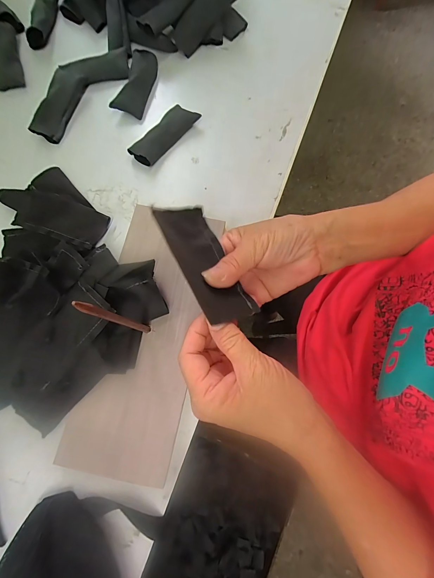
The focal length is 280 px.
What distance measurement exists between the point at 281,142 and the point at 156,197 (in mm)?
200

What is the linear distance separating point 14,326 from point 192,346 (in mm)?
239

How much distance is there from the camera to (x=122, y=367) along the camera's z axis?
30.3 centimetres

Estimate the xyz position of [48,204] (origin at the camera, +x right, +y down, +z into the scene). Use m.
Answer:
(-0.222, -0.112, 0.367)

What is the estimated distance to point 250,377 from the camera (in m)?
0.177

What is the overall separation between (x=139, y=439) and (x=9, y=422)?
0.154 meters

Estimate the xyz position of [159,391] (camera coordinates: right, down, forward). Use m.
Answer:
(-0.063, 0.114, 0.308)

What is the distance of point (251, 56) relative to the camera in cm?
44.1

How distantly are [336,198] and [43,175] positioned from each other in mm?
1171

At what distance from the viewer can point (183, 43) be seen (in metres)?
0.435

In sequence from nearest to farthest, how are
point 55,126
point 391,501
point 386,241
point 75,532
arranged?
1. point 391,501
2. point 386,241
3. point 75,532
4. point 55,126

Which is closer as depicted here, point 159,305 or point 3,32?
point 159,305

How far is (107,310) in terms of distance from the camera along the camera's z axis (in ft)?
0.971

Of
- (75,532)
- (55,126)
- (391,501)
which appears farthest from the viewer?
(55,126)

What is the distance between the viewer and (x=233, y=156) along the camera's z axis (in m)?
0.400

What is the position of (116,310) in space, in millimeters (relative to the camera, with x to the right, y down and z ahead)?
(-108, 23, 302)

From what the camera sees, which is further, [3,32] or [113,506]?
[3,32]

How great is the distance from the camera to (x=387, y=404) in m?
0.214

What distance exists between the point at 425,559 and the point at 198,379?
0.674 feet

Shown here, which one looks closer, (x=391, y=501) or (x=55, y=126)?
(x=391, y=501)

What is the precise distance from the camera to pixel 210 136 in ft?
1.343

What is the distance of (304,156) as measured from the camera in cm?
123.7

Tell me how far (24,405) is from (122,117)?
40.2cm
